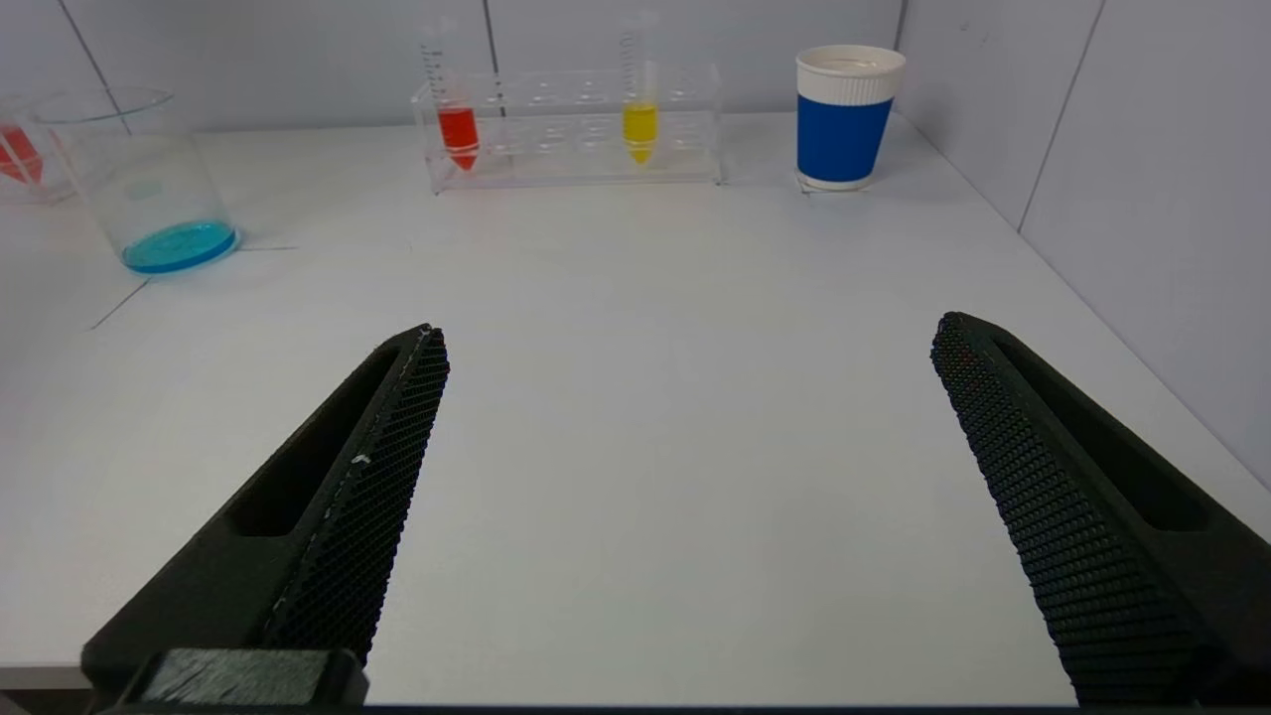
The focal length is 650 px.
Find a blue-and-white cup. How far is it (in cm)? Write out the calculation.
Pixel: (849, 72)
Endpoints: (850, 45), (850, 189)
Size in the image = 189 - 45 = 144 px
Real size ≈ 10.8 cm
Distance from the camera = focal length × real size / size in the image = 650 × 10.8 / 144 = 48.8 cm
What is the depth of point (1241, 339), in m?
0.276
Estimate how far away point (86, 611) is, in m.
0.241
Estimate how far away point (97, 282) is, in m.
0.435
